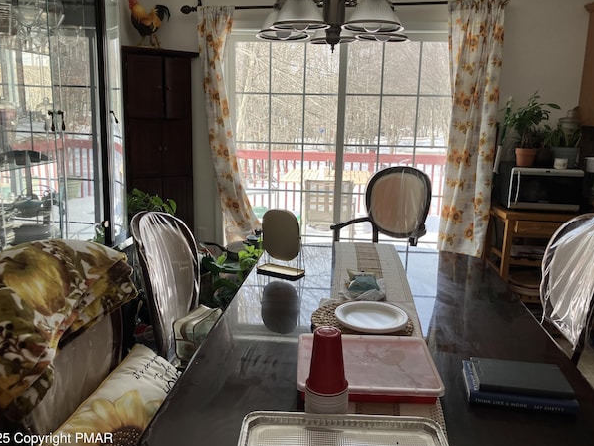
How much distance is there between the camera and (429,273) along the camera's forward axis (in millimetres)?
2028

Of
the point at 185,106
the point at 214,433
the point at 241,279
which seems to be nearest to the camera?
the point at 214,433

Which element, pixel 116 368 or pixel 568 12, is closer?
pixel 116 368

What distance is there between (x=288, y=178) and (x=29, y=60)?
2.21 meters

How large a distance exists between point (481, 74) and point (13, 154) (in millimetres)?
2860

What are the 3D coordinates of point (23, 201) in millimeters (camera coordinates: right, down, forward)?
(-1076, -86, 1971)

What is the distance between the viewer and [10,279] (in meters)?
0.99

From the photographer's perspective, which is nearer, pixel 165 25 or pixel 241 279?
pixel 241 279

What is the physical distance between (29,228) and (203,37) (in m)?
2.13

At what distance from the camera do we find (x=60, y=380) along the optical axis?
115 cm

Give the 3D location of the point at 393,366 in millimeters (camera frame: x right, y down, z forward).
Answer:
(221, 328, 1161)

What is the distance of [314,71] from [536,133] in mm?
1597

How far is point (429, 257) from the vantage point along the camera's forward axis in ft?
7.50

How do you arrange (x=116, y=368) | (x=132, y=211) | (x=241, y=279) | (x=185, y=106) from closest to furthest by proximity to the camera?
1. (x=116, y=368)
2. (x=241, y=279)
3. (x=132, y=211)
4. (x=185, y=106)

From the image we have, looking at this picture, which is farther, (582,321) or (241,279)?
(241,279)

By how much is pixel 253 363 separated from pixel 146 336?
37.0 inches

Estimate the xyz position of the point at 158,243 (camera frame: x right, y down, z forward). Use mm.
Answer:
(-478, 72, 1734)

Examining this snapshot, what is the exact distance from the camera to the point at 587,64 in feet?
11.1

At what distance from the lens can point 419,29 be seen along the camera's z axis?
3.51m

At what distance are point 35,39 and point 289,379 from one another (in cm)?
175

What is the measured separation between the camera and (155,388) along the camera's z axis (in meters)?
1.32

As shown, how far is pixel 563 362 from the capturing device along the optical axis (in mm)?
1276

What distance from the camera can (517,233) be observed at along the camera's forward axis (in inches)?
128
